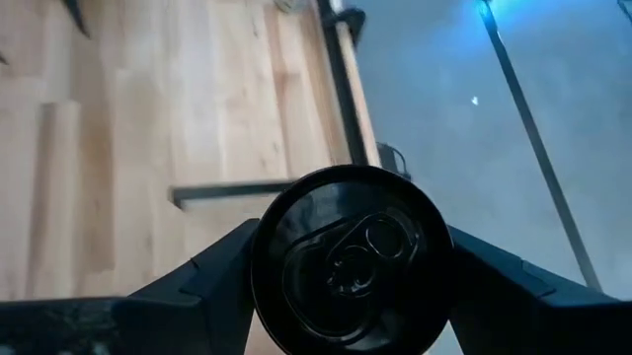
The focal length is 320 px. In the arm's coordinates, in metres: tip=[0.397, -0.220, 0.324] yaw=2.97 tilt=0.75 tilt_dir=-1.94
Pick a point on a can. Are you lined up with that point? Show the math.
Can: at (351, 258)
Going straight down, the gripper lands at: (353, 232)
Error right in the picture ≈ -0.007 m
Error up in the picture ≈ -0.011 m
Picture right, in the arm's axes = (cos(yaw), sin(yaw)) = (cos(2.97), sin(2.97)) = (-0.985, 0.171)
Picture up, in the arm's axes = (-sin(yaw), cos(yaw)) = (-0.171, -0.985)
Move = error right × picture right + error up × picture up = -0.007 × (-0.985, 0.171) + (-0.011) × (-0.171, -0.985) = (0.009, 0.010) m
New position = tip + move = (0.397, -0.220) + (0.009, 0.010) = (0.406, -0.210) m
Distance to move = √(0.009² + 0.010²) = 0.013 m
Lined up (within 0.02 m)? 0.013 < 0.02, so yes
